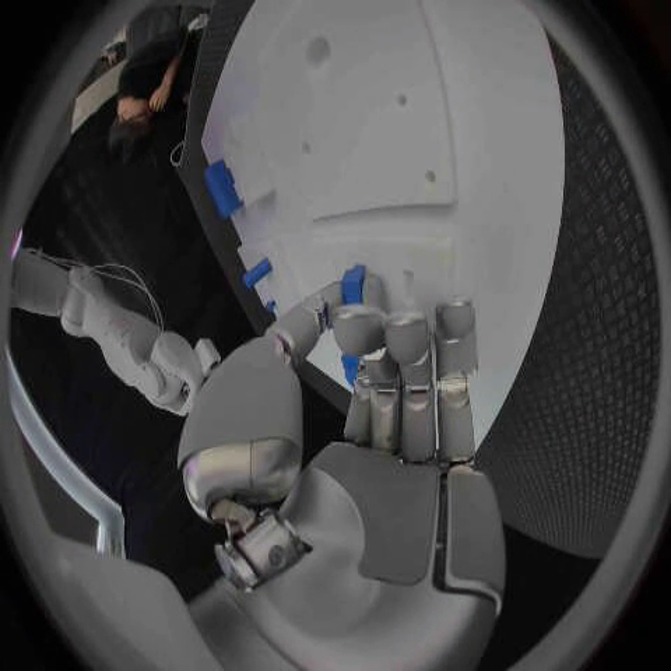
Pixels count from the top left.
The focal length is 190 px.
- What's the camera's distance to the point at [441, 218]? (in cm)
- 8.4 cm.
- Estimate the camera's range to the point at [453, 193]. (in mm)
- 67 mm.
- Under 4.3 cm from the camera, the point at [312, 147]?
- Nope.
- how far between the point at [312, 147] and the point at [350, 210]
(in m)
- 0.044 m.
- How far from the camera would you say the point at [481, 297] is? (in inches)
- 3.5 in.
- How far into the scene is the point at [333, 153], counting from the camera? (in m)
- 0.095 m.
